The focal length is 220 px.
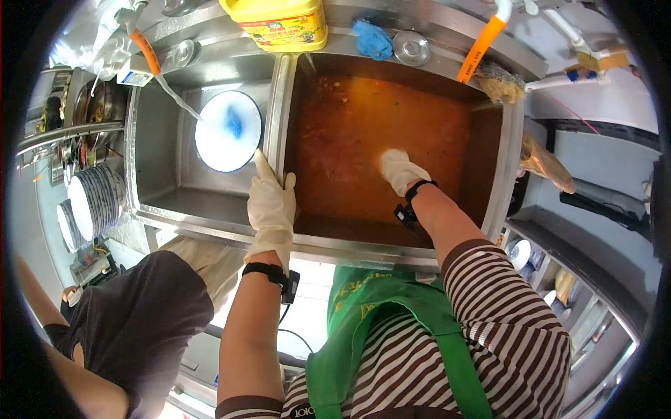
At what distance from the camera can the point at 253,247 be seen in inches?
15.15

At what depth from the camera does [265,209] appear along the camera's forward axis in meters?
0.429

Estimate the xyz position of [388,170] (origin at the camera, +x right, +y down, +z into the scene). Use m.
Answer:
(0.132, -0.107, 0.574)

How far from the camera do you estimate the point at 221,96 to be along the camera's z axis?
0.520 meters

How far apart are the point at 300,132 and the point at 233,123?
21.3 centimetres

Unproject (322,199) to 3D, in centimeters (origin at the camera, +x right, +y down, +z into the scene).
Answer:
(-4.8, -2.9, 58.3)

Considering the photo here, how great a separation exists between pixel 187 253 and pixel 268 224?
0.269 m

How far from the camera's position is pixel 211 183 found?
0.692m

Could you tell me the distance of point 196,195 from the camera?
69.5 cm

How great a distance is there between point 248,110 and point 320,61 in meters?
0.250

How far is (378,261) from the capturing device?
490 millimetres

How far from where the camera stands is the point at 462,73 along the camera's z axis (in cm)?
22.2

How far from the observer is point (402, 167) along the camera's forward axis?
0.549 metres

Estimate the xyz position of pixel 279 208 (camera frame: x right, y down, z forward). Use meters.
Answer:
(-0.122, -0.004, 0.421)

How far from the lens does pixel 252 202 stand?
43.9cm
